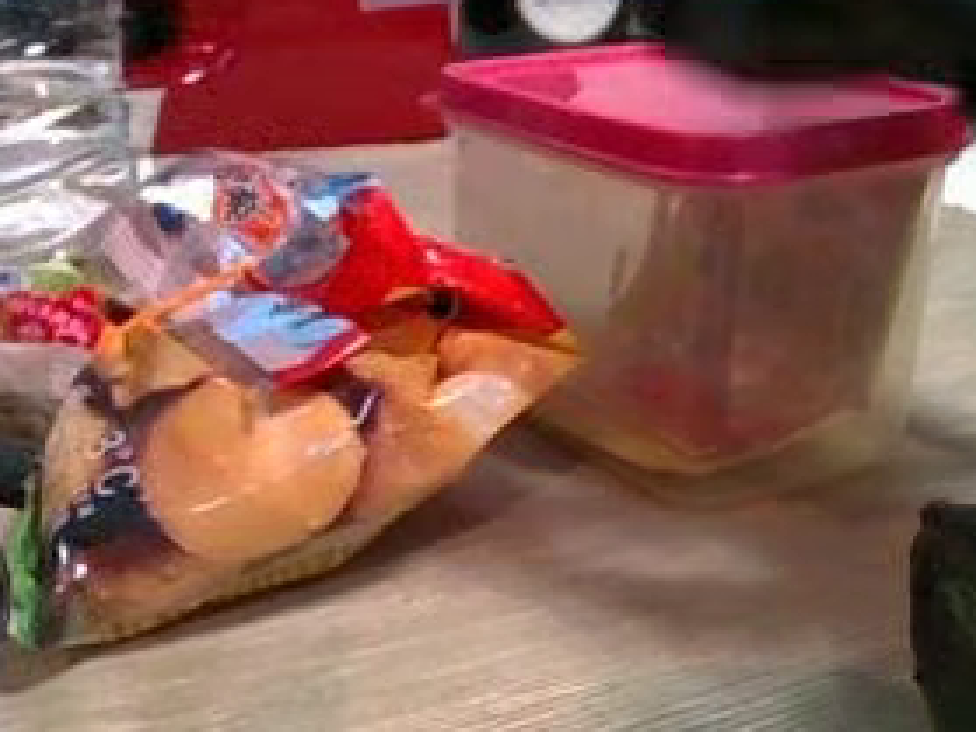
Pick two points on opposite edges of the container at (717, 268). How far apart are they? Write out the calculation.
Actual size ~ 9.0 cm
Endpoints: (458, 234), (919, 295)
Size in the image = sqrt((919 - 458)**2 + (295 - 234)**2) = 465 px
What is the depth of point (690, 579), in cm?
23.0
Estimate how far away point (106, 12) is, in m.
0.319
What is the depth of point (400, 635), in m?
0.216
